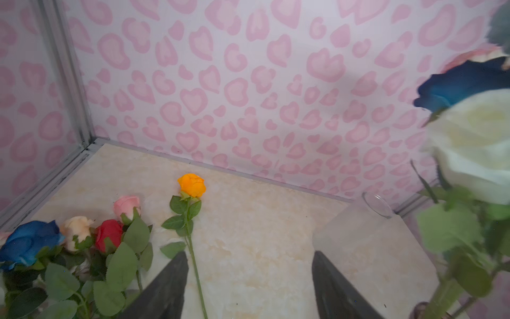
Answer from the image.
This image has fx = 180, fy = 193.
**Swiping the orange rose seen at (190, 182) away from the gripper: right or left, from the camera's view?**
left

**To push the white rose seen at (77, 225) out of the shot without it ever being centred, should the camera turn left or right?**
right

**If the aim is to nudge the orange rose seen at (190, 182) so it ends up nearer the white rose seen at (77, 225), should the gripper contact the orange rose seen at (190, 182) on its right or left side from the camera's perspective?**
right

